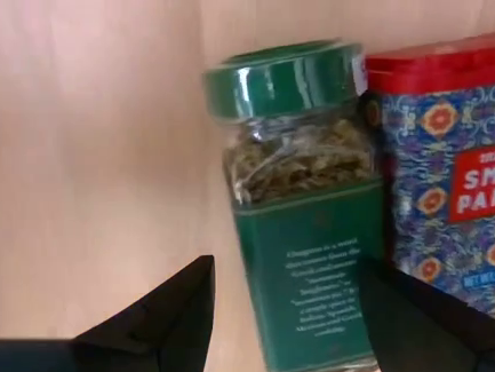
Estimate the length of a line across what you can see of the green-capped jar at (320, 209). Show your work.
Physical size: about 4.2 cm
Edges: (236, 228), (380, 196)
Apparent size = sqrt((380 - 236)^2 + (228 - 196)^2) = 148 px
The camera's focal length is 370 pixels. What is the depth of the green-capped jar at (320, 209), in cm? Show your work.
Distance from the camera = focal length * physical size / apparent size = 370 * 4.2 / 148 = 10.5 cm
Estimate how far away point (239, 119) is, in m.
0.10
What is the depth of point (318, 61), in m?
0.09
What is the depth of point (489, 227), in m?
0.11
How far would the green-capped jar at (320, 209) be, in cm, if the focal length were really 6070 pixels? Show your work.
Distance from the camera = focal length * physical size / apparent size = 6070 * 4.2 / 148 = 172.3 cm
